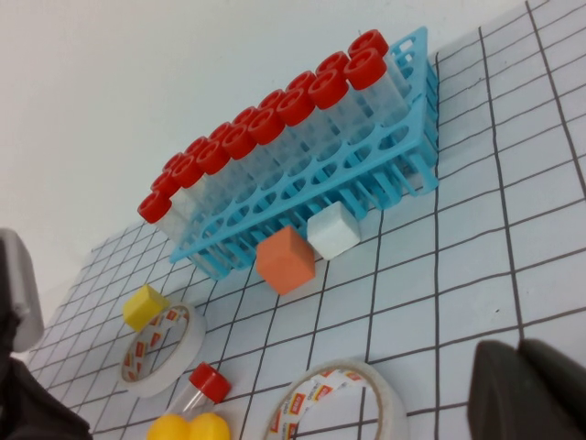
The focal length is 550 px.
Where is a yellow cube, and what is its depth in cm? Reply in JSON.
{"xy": [147, 302], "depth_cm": 51.0}
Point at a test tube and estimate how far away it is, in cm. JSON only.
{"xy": [367, 73], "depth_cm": 39.3}
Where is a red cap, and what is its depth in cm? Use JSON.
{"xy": [206, 379], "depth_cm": 39.3}
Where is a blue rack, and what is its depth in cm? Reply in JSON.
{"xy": [371, 171], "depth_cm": 40.8}
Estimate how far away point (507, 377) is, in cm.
9.5
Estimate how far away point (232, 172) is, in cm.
47.6
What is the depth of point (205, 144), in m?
0.495
